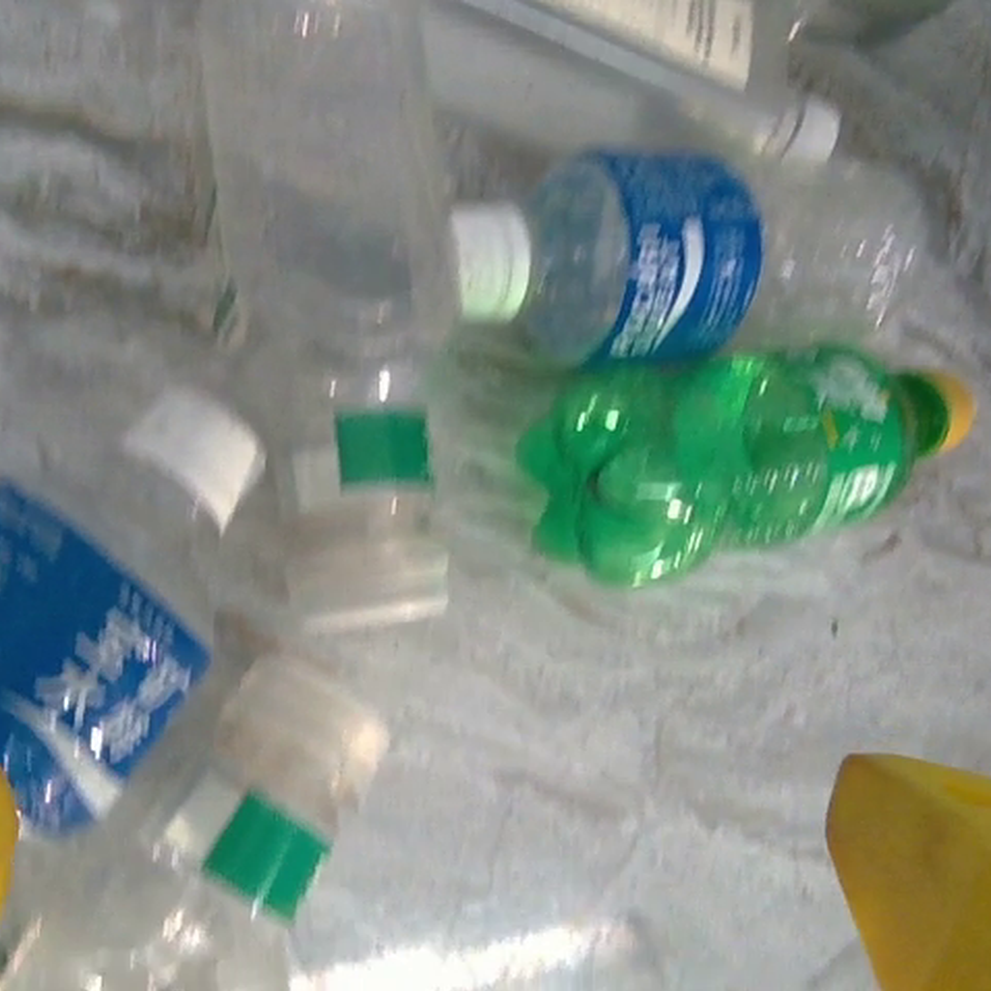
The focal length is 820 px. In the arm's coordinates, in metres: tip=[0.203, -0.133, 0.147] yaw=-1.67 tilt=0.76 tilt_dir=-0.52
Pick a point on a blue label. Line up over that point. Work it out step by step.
Blue label: pixel (7, 647)
Where the gripper would land: (260, 751)
Offset right in the picture ≈ -0.051 m
Offset up in the picture ≈ 0.021 m
Picture right, in the arm's axes = (cos(yaw), sin(yaw)) = (cos(-1.67), sin(-1.67)) = (-0.099, -0.995)
Picture up, in the arm's axes = (-sin(yaw), cos(yaw)) = (0.995, -0.099)
Move = offset right × picture right + offset up × picture up = -0.051 × (-0.099, -0.995) + 0.021 × (0.995, -0.099) = (0.026, 0.049) m
Goal = tip + move = (0.203, -0.133) + (0.026, 0.049) = (0.229, -0.084) m
Distance to move = √(0.026² + 0.049²) = 0.055 m
Lined up before the move (within 0.02 m)? 0.055 ≥ 0.02, so no
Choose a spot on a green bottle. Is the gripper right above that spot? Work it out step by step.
Green bottle: pixel (666, 465)
Where the gripper would land: (260, 751)
Offset right in the picture ≈ 0.100 m
Offset up in the picture ≈ 0.071 m
Picture right, in the arm's axes = (cos(yaw), sin(yaw)) = (cos(-1.67), sin(-1.67)) = (-0.099, -0.995)
Picture up, in the arm's axes = (-sin(yaw), cos(yaw)) = (0.995, -0.099)
Move = offset right × picture right + offset up × picture up = 0.100 × (-0.099, -0.995) + 0.071 × (0.995, -0.099) = (0.061, -0.107) m
Goal = tip + move = (0.203, -0.133) + (0.061, -0.107) = (0.264, -0.240) m
Distance to move = √(0.061² + (-0.107)²) = 0.123 m
Lined up (within 0.02 m)? 0.123 ≥ 0.02, so no
